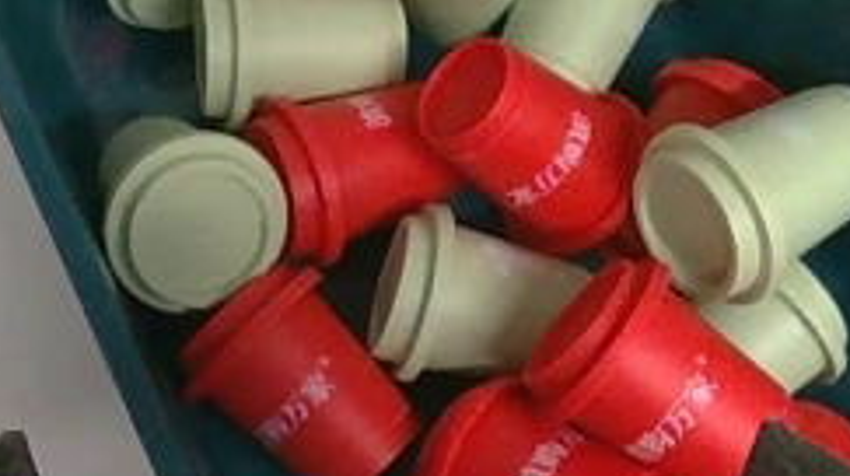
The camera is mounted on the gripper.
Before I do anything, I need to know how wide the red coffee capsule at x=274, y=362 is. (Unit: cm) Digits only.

2.7

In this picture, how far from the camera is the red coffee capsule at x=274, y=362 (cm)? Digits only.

26.5

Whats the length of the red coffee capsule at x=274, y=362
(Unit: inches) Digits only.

1.7

